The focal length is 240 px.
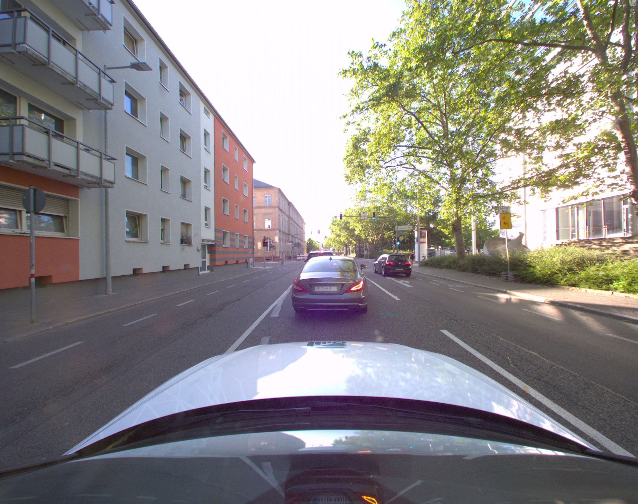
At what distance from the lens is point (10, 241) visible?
6454 mm

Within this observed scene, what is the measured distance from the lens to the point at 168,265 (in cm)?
1288

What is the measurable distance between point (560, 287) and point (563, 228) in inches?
784

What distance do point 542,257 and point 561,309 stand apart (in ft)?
14.6

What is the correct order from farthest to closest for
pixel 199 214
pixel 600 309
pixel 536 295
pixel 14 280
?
pixel 199 214 > pixel 536 295 > pixel 14 280 > pixel 600 309

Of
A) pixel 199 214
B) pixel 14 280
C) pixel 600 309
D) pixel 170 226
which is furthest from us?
pixel 199 214

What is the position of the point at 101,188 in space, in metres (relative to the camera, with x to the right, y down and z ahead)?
(-7.72, -2.15, 8.32)

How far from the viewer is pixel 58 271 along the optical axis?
298 inches

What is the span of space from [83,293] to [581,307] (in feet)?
51.2

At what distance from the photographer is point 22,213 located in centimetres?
704

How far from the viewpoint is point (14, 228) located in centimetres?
684

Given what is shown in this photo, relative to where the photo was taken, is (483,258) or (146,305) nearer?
(146,305)

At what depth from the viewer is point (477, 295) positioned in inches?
330

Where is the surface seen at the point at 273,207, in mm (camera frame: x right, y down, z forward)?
(-9300, -7900, 44632)

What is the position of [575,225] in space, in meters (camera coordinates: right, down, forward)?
(23.78, -2.37, 22.54)

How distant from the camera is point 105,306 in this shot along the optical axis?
731 centimetres

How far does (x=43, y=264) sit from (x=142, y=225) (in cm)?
451

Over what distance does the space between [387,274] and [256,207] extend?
116 feet

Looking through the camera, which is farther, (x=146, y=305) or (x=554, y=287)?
(x=554, y=287)

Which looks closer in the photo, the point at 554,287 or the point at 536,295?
the point at 536,295

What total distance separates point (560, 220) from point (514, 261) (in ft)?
58.5

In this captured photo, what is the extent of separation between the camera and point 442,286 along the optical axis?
10470 millimetres

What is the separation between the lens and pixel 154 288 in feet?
35.1
